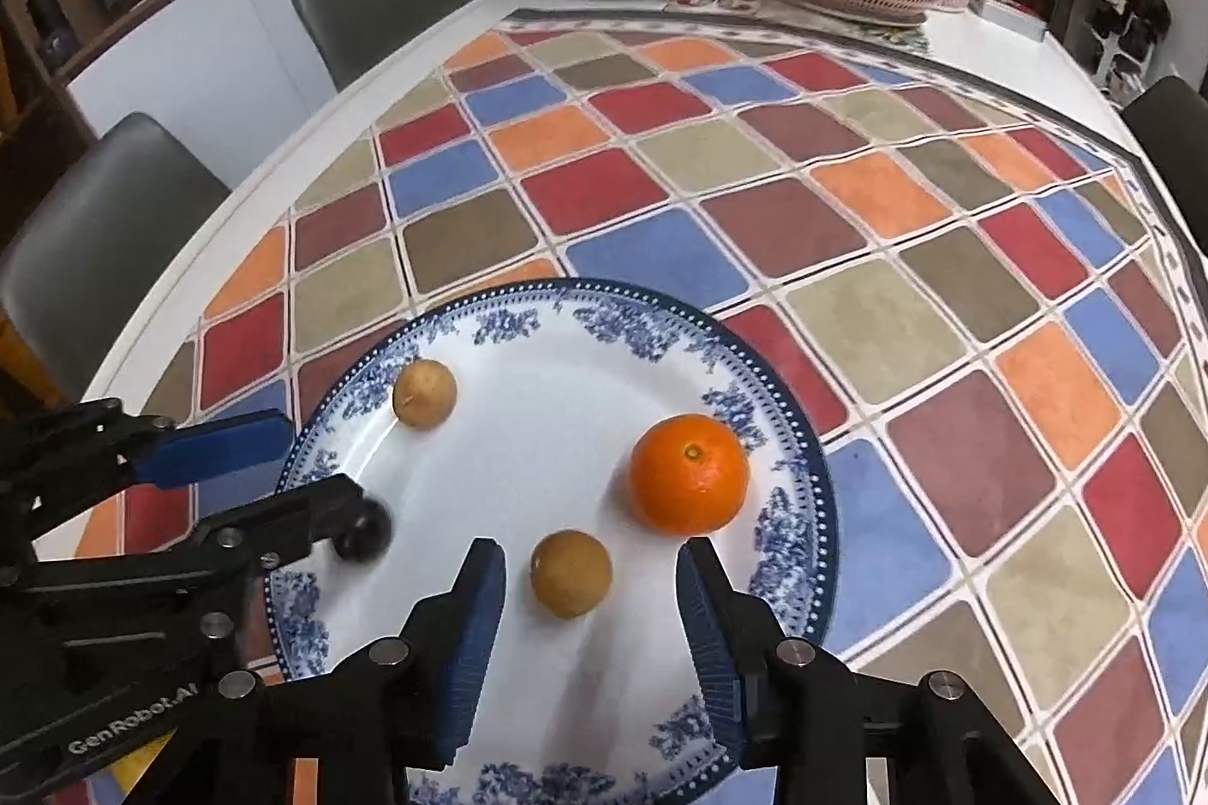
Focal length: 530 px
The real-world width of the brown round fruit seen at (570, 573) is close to 2.6 cm.
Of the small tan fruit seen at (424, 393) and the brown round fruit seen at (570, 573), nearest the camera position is the brown round fruit.
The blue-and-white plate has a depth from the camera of 17.6 cm.
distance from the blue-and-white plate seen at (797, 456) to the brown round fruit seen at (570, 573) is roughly 8.8 cm
